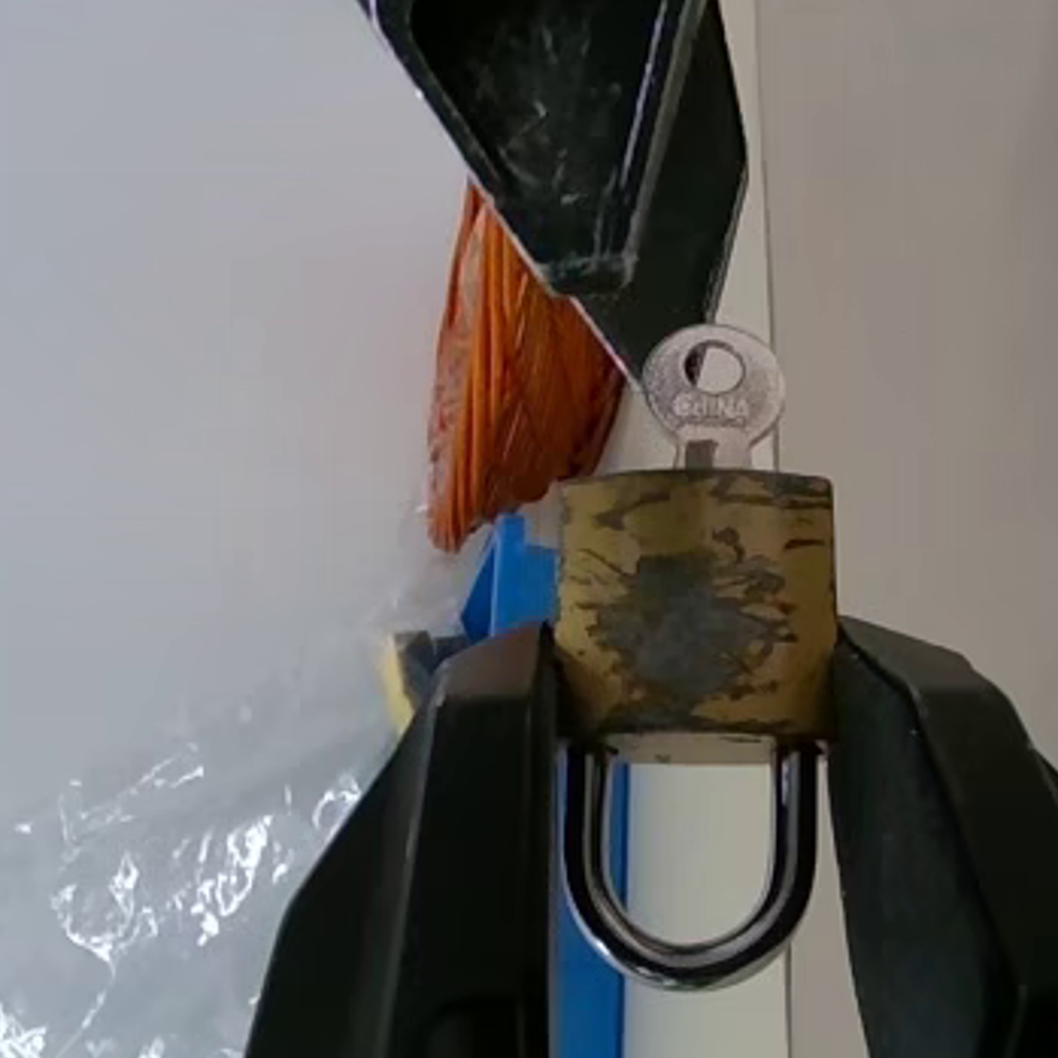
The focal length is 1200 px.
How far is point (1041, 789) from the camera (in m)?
0.071
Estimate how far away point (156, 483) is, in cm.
65.4
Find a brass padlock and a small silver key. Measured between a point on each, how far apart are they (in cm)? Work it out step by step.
Brass padlock: pixel (692, 598), depth: about 9.3 cm
Small silver key: pixel (710, 392), depth: about 10.4 cm
Offset across the image: about 1.8 cm
Depth offset = 10.4 - 9.3 = 1.1 cm
Straight-line distance = sqrt(offset across the image^2 + depth offset^2) = sqrt(1.8^2 + 1.1^2) = 2.1 cm
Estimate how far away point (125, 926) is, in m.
0.519
